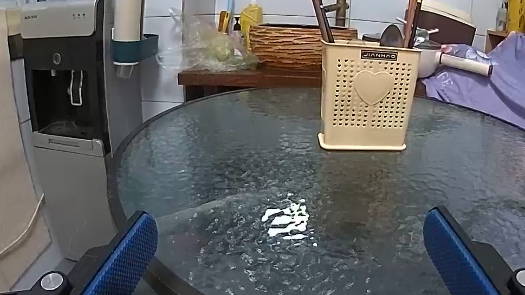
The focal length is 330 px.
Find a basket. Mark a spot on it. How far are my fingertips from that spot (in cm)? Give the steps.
Where the fingertips would meet: pixel (291, 201), depth ~ 13.1 cm
Basket: pixel (368, 82), depth ~ 45.8 cm
Ahead = object depth - fingertip depth = 45.8 - 13.1 = 32.7 cm
Right of the fingertips ~ 10.8 cm
Down from the fingertips ~ -8.2 cm
Straight-line distance = sqrt(ahead**2 + right**2 + down**2) = sqrt(32.7**2 + 10.8**2 + (-8.2)**2) = 35.4 cm
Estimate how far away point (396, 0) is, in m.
1.38
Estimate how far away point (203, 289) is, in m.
0.22
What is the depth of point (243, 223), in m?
0.31
